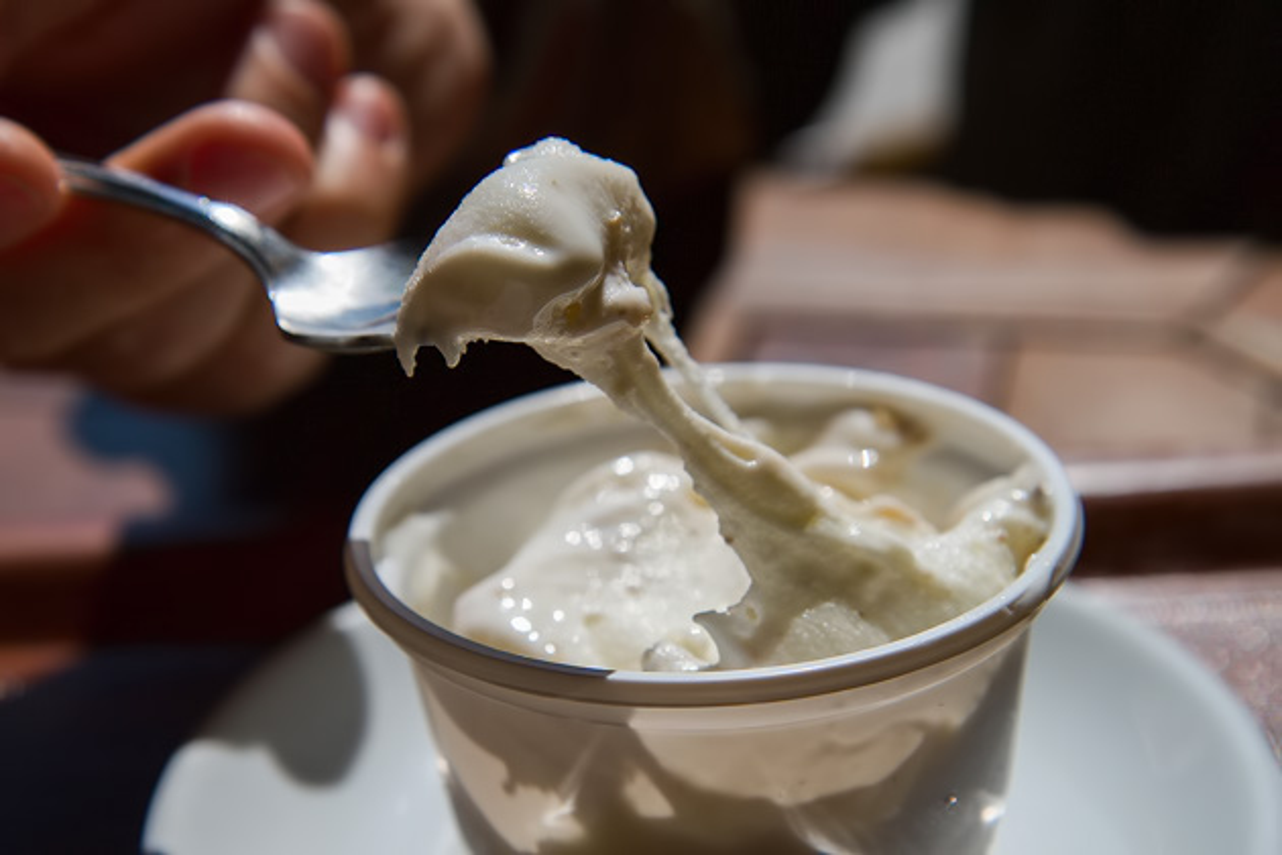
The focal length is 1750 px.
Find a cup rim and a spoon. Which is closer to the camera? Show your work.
Cup rim: at (729, 680), depth ~ 15.4 cm
Spoon: at (279, 263), depth ~ 21.0 cm
Comparison: 15.4 < 21.0
Answer: cup rim
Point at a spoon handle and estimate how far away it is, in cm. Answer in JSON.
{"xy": [186, 210], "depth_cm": 21.1}
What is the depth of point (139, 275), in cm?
23.3
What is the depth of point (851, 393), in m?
0.205
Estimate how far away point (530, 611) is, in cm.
17.7
